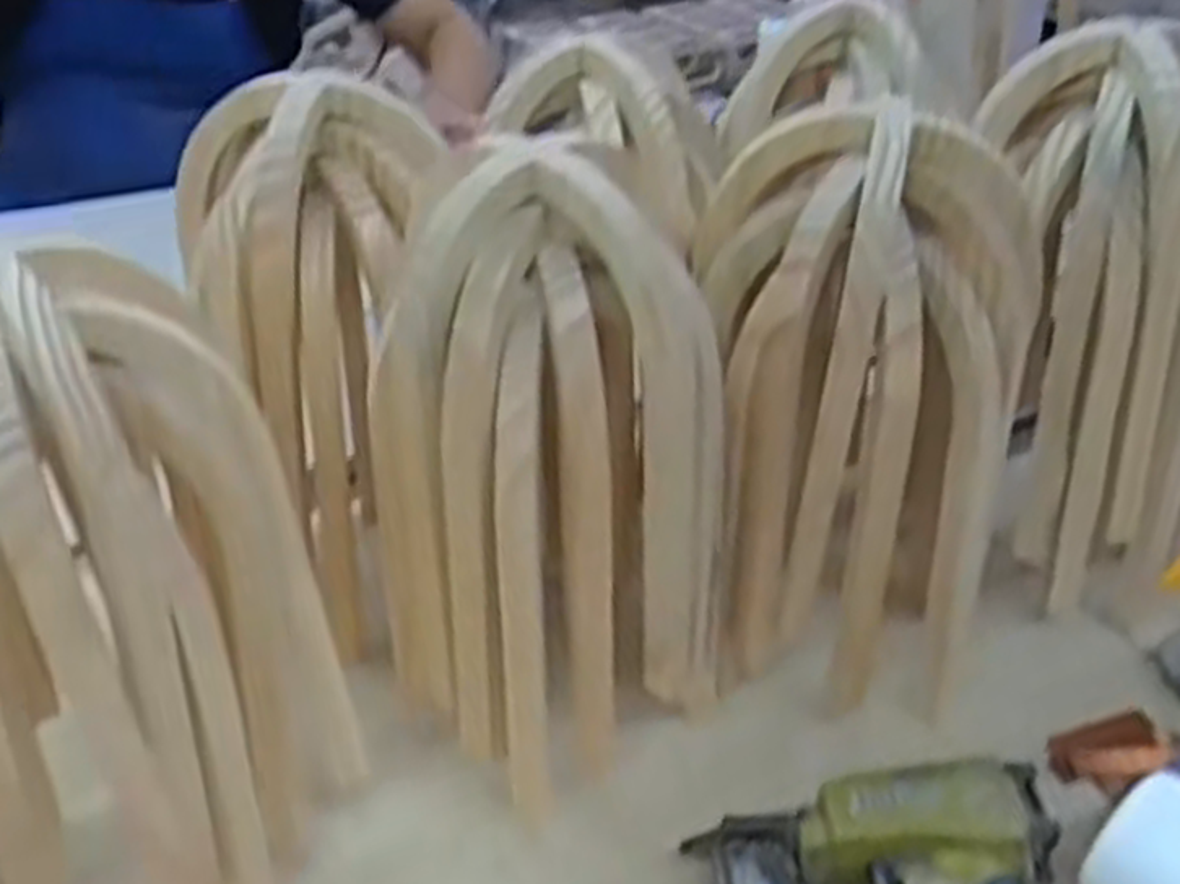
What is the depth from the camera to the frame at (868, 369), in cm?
59.1
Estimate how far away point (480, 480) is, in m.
0.501
